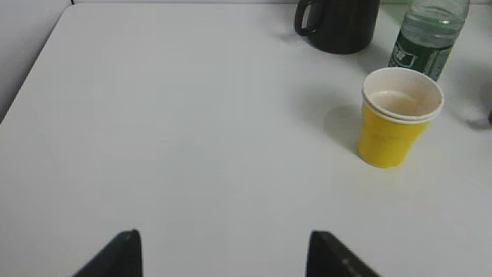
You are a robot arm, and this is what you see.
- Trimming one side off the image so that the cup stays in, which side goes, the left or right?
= left
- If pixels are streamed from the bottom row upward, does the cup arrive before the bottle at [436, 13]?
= yes
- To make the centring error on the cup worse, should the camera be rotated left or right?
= left
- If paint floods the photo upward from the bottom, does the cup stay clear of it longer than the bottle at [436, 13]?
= no
